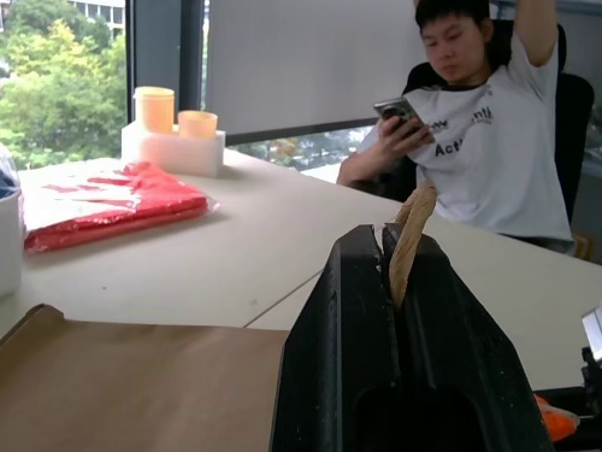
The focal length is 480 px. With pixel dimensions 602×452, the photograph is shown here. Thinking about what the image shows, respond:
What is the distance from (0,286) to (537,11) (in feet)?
3.11

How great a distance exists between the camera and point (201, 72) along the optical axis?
1.03 m

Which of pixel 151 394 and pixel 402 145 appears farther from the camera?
pixel 402 145

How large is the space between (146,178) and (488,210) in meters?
0.67

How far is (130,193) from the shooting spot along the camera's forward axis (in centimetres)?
58.5

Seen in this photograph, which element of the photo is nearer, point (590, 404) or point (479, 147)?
point (590, 404)

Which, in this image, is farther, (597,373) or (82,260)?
(82,260)

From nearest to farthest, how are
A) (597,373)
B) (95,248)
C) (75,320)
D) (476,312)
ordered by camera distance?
(476,312)
(597,373)
(75,320)
(95,248)

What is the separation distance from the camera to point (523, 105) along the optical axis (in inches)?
36.02

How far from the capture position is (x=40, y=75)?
1.01m

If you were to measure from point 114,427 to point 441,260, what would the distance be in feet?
0.89

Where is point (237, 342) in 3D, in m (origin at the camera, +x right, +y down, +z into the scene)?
(-0.048, 0.090, 0.371)

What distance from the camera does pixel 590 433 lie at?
269 mm

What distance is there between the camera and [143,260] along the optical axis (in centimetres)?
50.8

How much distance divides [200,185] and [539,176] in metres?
0.66

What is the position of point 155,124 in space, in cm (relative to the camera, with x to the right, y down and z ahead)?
(-21.9, -15.4, 72.4)

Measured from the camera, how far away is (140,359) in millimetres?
340

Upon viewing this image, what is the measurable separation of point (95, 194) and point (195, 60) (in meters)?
0.56

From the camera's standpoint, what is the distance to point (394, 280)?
7.1cm

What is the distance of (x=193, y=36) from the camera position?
1015mm

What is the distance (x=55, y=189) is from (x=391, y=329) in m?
0.58

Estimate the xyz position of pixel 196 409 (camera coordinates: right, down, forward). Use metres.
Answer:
(-0.065, 0.114, 0.303)

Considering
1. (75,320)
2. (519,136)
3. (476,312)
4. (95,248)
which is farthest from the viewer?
(519,136)
